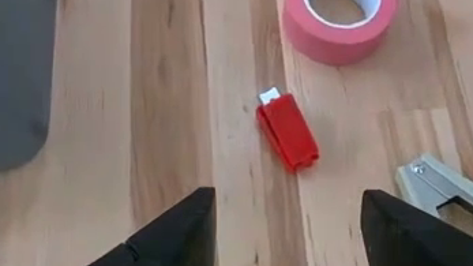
Operator: Where should a robot be, right or left of the grey staple remover, to push it away from the side edge of the picture it's nearest?
1: left
2: right
Robot: 2
Operator: If a zoomed-in crop is centered on the grey staple remover and I want it on the small red block near (288,134) instead, which way do I slide the crop, right or left?
1: left
2: right
Robot: 1
Operator: Which direction of camera yaw, left or right, would bring the pink tape roll closer to the middle of the image?
1: right
2: left
Robot: 1
Operator: Cropping in from just one edge, from which edge, top or bottom, would the pink tape roll survive longer than the small red block near (288,134)?
1: bottom
2: top
Robot: 1
